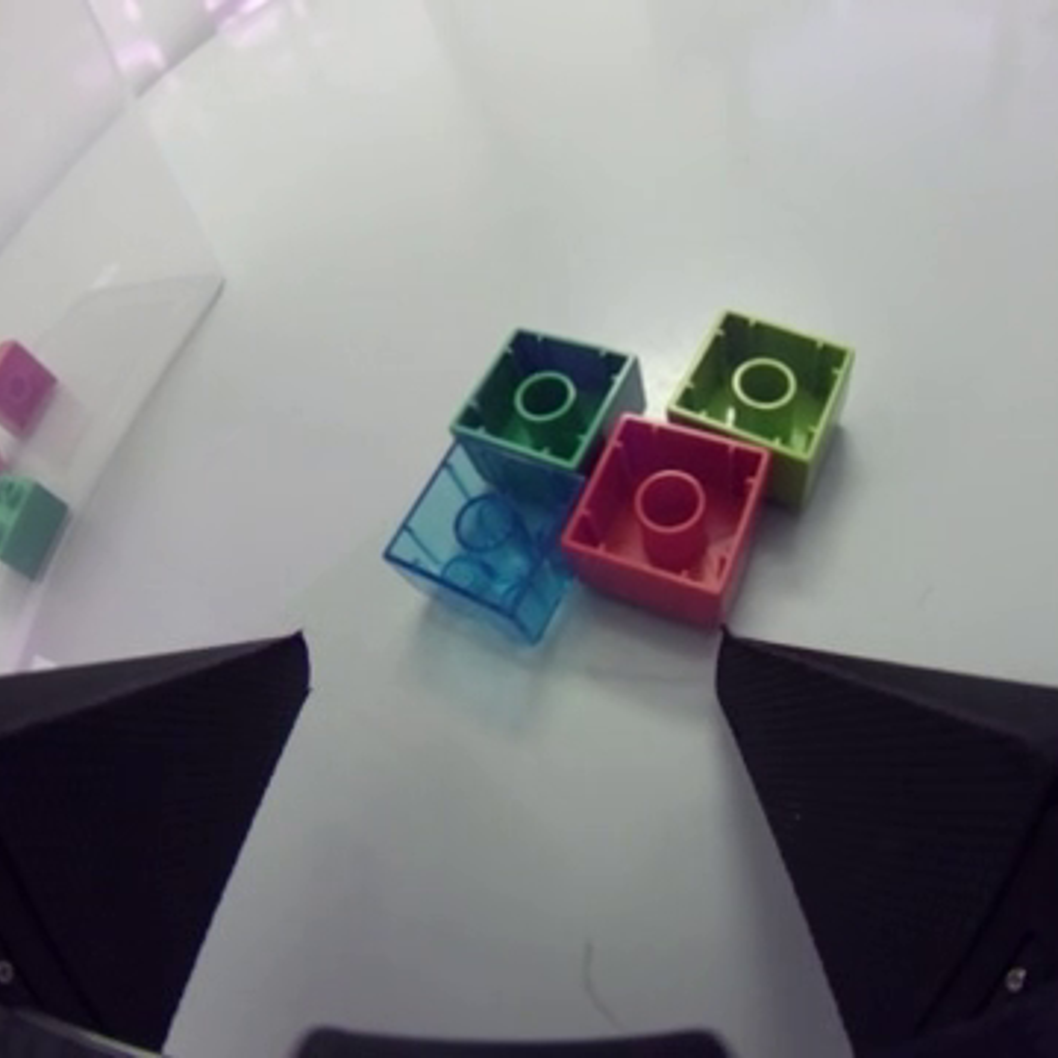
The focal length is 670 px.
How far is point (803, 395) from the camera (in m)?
0.140
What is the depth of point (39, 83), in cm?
14.2
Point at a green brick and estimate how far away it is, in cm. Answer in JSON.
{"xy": [19, 524], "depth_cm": 18.1}
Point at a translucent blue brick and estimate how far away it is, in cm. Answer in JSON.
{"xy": [474, 553], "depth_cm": 13.9}
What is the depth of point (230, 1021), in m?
0.106
